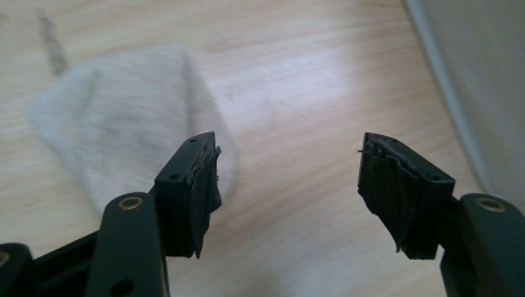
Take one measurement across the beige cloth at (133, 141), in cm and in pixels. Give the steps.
Real span: about 9.2 cm
Endpoints: (73, 172), (212, 101)
Apparent span = sqrt((212 - 73)^2 + (172 - 101)^2) = 156 px
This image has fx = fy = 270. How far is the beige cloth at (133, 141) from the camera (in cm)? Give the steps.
Depth = focal length * real span / apparent span = 270 * 9.2 / 156 = 15.9 cm
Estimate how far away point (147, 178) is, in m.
0.16
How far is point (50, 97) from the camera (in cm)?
15.7
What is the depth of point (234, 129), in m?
0.17
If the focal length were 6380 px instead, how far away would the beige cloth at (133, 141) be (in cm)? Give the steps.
Depth = focal length * real span / apparent span = 6380 * 9.2 / 156 = 376.3 cm
